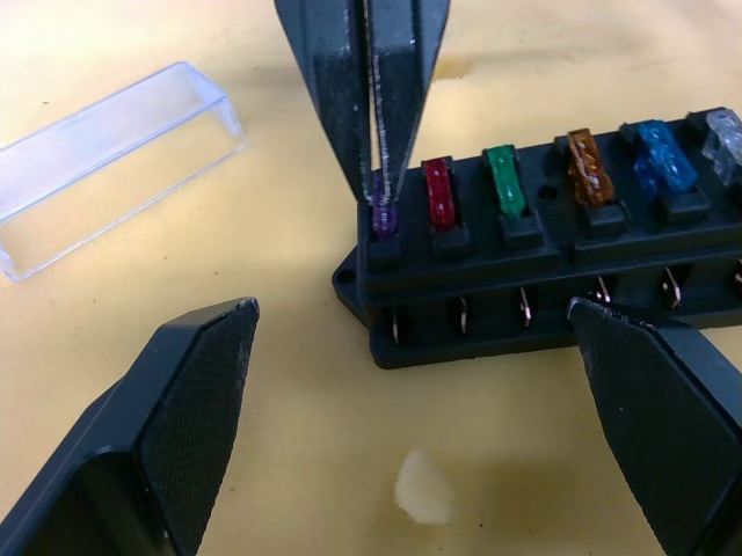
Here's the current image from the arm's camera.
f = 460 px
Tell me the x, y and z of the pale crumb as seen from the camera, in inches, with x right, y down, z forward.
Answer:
(0.4, 1.8, 3.8)
